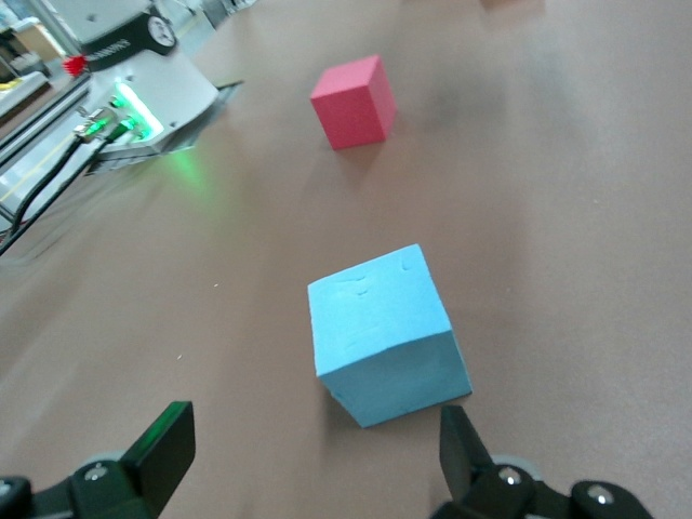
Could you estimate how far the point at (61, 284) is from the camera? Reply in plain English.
The point at (61, 284) sits about 449 mm away.

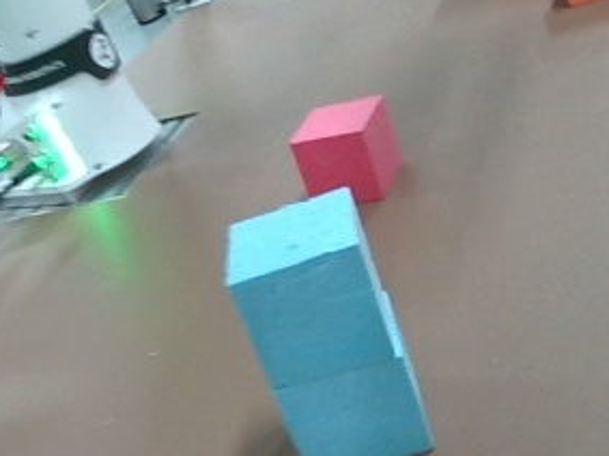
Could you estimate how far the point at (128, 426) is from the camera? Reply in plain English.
The point at (128, 426) sits about 505 mm away.

